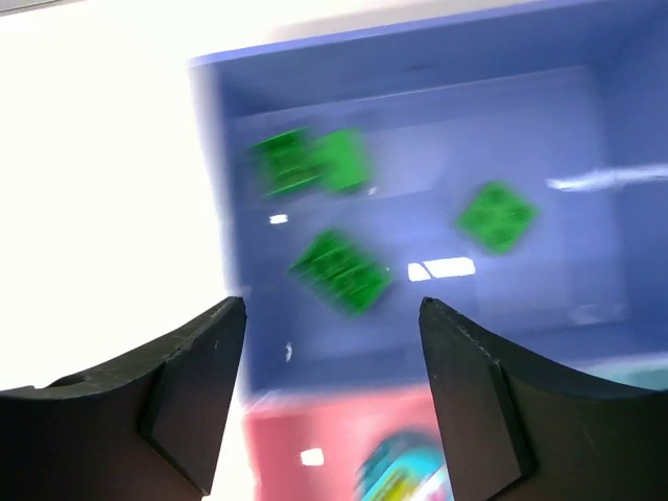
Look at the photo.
Prompt: How far away does the surface at x=479, y=422 sit from the point where this was shot? (Unit: cm) Tell me briefly.
Response: About 8.7 cm.

Prompt: In this picture, how far from the camera is the surface at x=235, y=47? (Unit: cm) Tell me briefly.
Response: Estimated at 27.1 cm.

Prompt: Which is the more faraway one, the surface at x=232, y=167 or the surface at x=606, y=187? Answer in a sentence.
Response: The surface at x=606, y=187 lies farther out.

